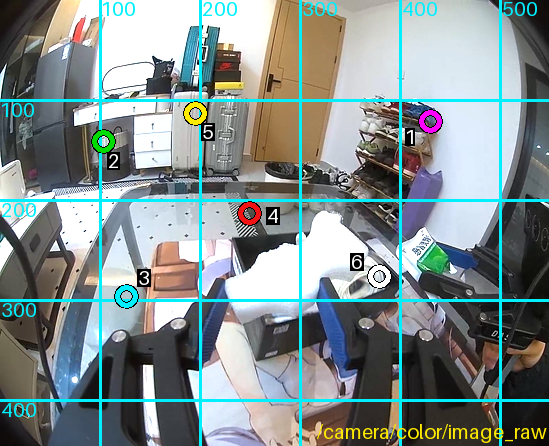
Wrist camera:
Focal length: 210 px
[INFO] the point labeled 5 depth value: 148.5 centimetres.
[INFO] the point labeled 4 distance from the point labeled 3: 30.9 centimetres.
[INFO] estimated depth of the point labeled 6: 21.9 centimetres.
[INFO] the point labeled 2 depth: 126.8 centimetres.
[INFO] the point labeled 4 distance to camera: 46.3 centimetres.
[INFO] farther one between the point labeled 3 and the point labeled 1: The point labeled 1.
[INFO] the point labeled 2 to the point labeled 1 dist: 261.3 centimetres.
